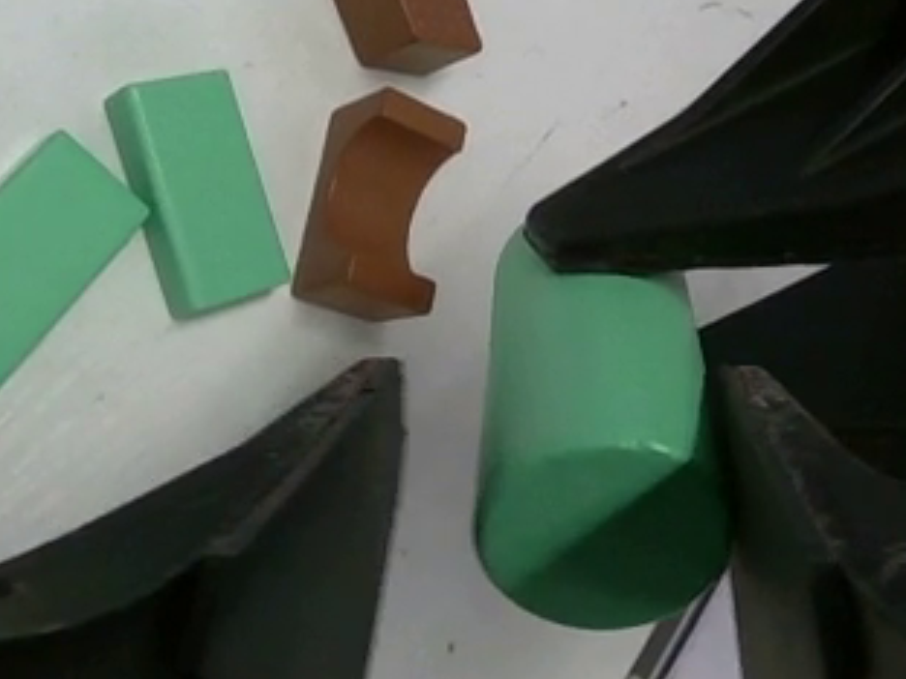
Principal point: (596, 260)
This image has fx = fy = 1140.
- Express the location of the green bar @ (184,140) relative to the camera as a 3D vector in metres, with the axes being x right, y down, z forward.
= -0.106, -0.031, 0.292
